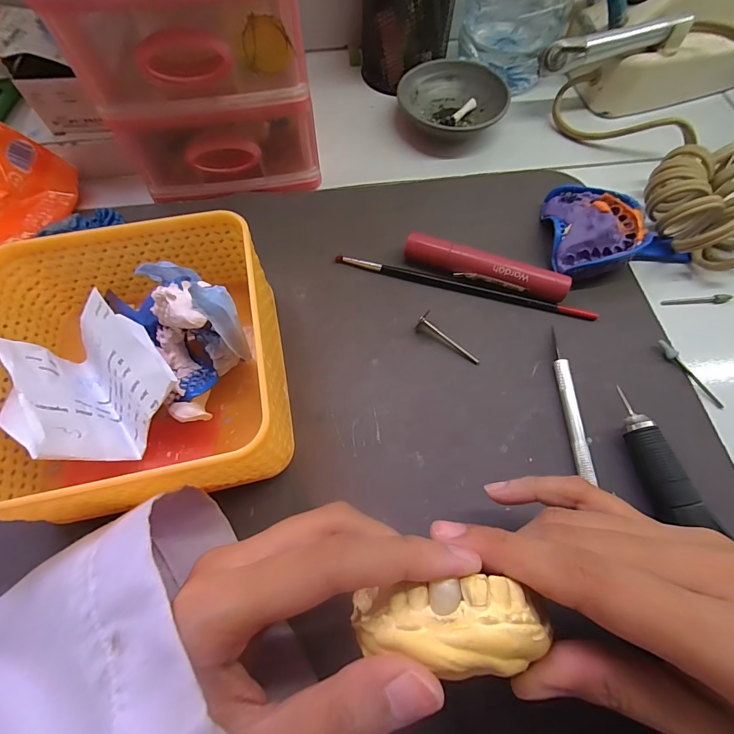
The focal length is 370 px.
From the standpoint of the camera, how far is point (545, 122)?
12.48 inches

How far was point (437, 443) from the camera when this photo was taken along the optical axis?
0.670 feet

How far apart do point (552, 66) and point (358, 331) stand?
0.832 feet

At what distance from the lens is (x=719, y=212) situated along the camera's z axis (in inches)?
9.14

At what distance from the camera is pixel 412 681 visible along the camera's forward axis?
0.095m

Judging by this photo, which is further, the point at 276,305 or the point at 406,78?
the point at 406,78

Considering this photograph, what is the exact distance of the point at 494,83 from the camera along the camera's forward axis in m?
0.309

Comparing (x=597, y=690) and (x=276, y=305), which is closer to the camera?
(x=597, y=690)

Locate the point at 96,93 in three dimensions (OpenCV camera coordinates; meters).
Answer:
(-0.159, -0.161, 0.216)

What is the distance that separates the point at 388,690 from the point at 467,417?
13.6 cm

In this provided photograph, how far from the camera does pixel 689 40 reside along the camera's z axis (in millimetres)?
297

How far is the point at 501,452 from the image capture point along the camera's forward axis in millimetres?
201

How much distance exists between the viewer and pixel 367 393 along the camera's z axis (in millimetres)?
216

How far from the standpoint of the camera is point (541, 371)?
0.220 meters

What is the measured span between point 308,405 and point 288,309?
0.068 metres

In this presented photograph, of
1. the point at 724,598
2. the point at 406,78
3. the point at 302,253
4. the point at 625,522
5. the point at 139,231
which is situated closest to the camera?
the point at 724,598

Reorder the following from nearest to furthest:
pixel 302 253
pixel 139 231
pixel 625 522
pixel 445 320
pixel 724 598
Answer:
1. pixel 724 598
2. pixel 625 522
3. pixel 139 231
4. pixel 445 320
5. pixel 302 253

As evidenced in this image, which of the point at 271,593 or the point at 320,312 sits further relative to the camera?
the point at 320,312

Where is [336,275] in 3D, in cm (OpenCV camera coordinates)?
(-2.1, -6.3, 25.1)

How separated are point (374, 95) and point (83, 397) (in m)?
0.340

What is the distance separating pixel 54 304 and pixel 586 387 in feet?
1.033

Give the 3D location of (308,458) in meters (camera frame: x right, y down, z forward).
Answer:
(-0.032, 0.050, 0.201)

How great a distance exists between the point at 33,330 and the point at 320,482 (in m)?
0.177
